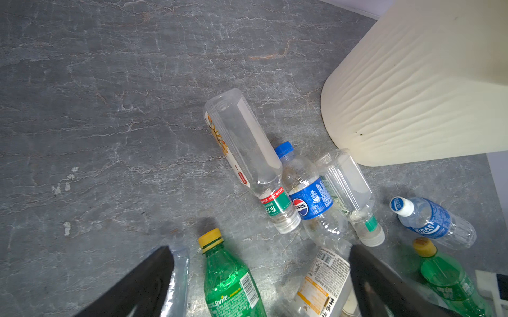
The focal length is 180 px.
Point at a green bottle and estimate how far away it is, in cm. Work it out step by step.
Pixel: (231, 293)
Edges: (204, 284), (249, 269)
Apparent span = √((249 - 204)² + (284 - 269)²) = 47 px
Actual span ≈ 5.7 cm
Depth = focal length · actual span / apparent span = 180 · 5.7 / 47 = 21.8 cm
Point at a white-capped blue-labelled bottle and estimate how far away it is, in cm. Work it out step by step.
Pixel: (424, 217)
Edges: (425, 236), (440, 205)
Apparent span = √((440 - 425)² + (236 - 205)²) = 34 px
Actual span ≈ 5.9 cm
Depth = focal length · actual span / apparent span = 180 · 5.9 / 34 = 31.2 cm
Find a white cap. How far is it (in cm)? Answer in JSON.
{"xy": [401, 205], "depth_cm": 32.8}
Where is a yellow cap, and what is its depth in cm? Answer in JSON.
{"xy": [210, 239], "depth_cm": 23.6}
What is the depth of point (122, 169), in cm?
24.9
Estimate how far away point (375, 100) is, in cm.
25.3
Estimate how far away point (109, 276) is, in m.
0.222
